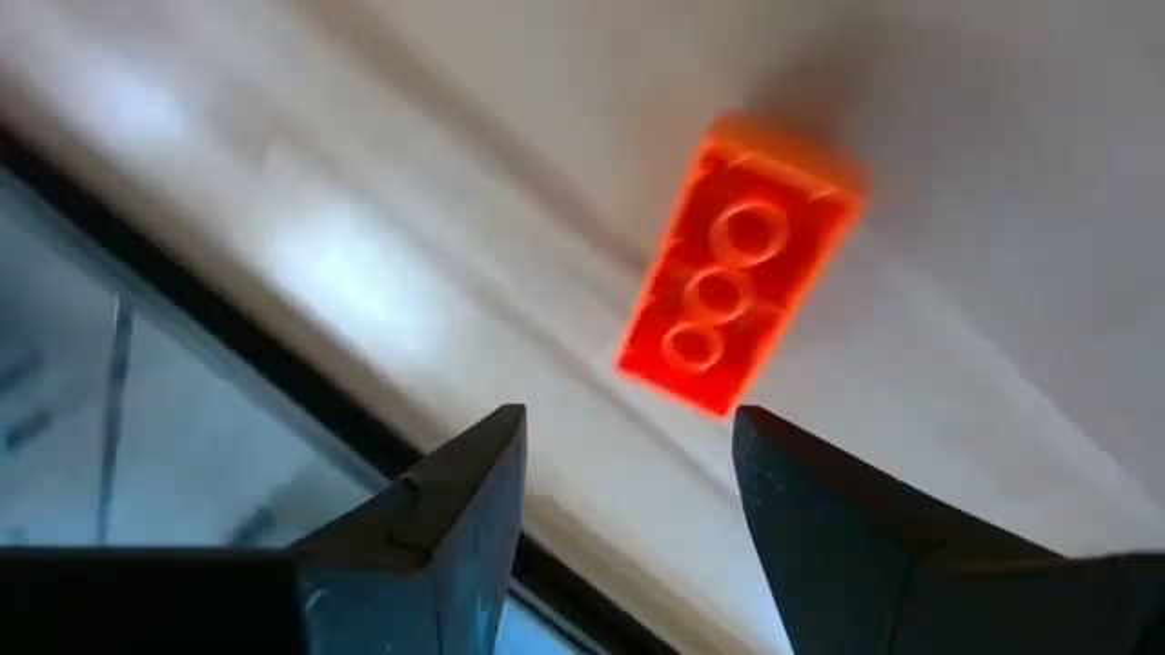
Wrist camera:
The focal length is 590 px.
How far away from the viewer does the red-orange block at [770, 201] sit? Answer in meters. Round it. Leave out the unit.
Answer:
0.11
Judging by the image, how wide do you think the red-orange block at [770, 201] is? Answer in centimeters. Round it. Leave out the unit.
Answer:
3
